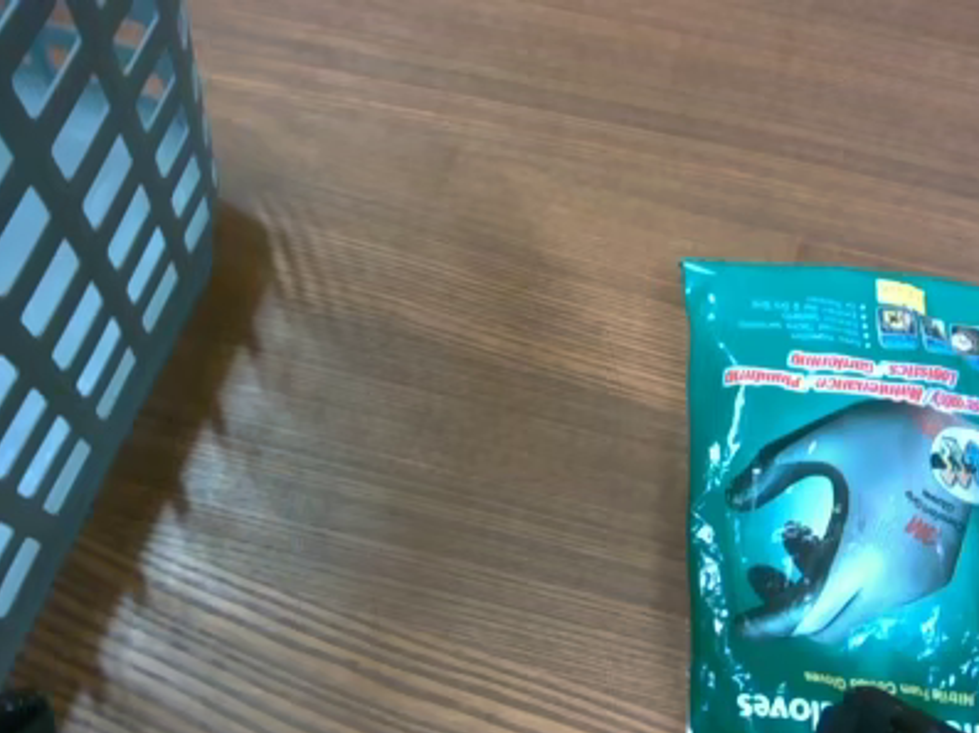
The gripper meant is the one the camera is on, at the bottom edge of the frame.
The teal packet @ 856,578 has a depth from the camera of 30 centimeters.
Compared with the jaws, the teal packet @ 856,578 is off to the right.
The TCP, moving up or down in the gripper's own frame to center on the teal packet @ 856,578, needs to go 10 centimeters down.
